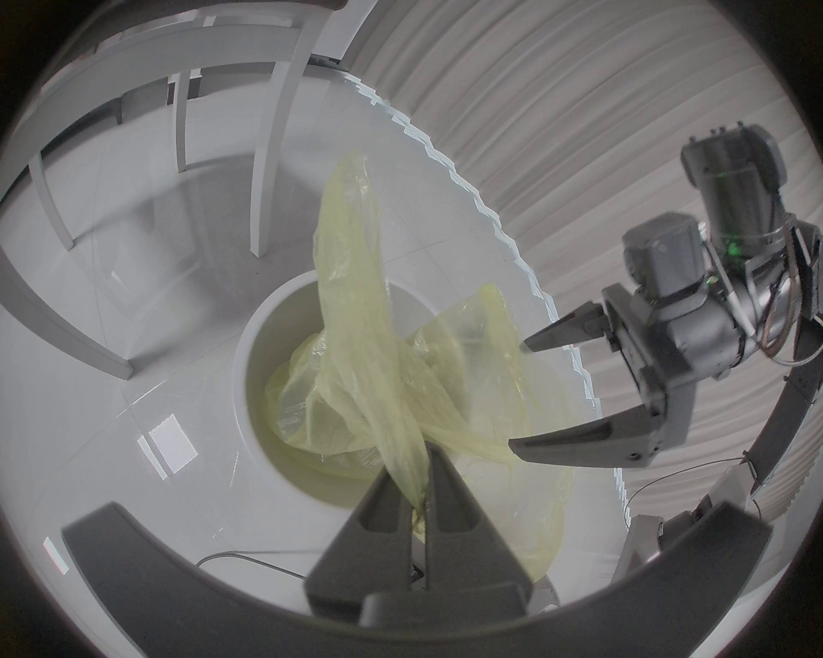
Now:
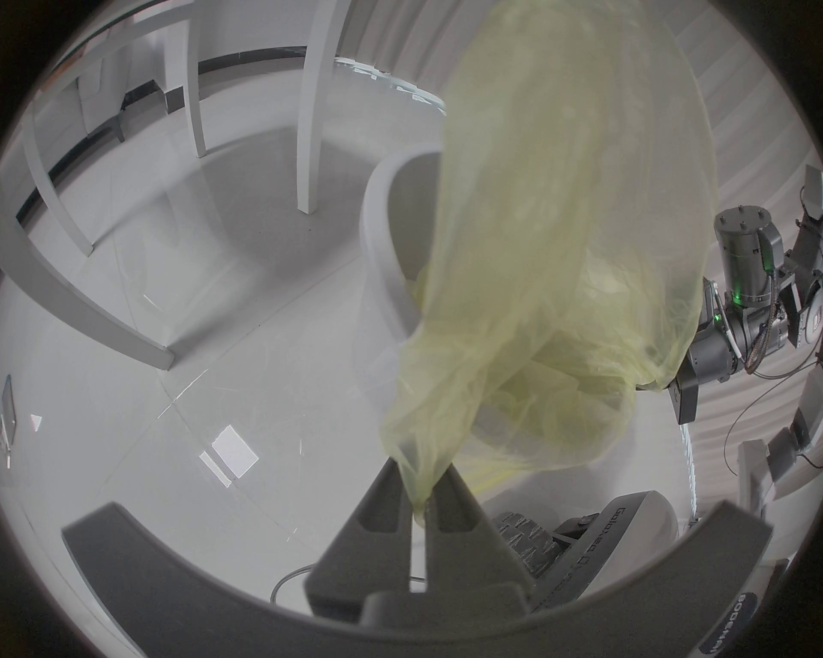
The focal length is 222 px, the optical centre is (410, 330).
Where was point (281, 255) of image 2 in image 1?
[229, 294]
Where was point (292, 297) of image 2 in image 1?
[231, 335]
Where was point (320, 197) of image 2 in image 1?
[274, 239]
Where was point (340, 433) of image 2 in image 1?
[255, 453]
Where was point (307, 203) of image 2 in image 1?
[258, 246]
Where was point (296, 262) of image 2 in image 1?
[240, 303]
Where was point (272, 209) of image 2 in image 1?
[229, 246]
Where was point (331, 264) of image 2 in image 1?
hidden
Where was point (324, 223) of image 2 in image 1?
[271, 268]
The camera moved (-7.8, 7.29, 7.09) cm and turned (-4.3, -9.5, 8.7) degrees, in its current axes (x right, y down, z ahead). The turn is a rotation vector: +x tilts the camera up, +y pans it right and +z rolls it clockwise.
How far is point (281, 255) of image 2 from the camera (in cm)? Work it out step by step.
In image 1: (229, 294)
Lens distortion: too large to triangulate
Estimated depth ≈ 31.3 cm
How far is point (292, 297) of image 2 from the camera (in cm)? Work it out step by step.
In image 1: (231, 335)
Lens distortion: too large to triangulate
Estimated depth ≈ 29.8 cm
